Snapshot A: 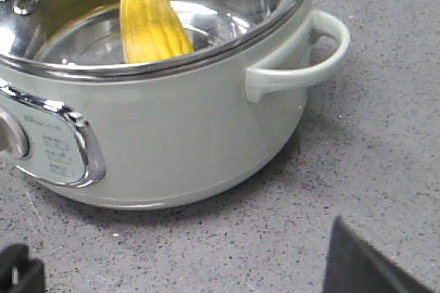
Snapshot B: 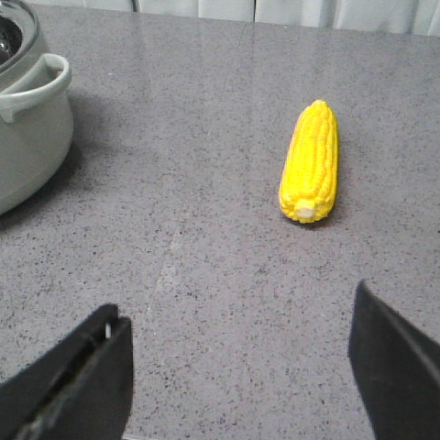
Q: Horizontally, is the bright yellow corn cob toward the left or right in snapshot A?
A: left
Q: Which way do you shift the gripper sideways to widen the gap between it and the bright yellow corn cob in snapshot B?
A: left
